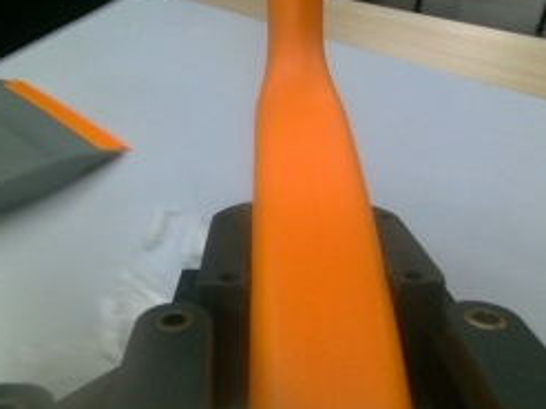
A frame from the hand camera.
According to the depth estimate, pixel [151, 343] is 6.6 cm from the camera.
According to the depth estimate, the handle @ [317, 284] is 7.6 cm from the camera.
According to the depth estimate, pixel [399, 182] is 24.7 cm from the camera.
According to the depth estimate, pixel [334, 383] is 6.6 cm from the camera.
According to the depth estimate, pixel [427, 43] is 37.7 cm from the camera.
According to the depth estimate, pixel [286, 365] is 6.8 cm from the camera.
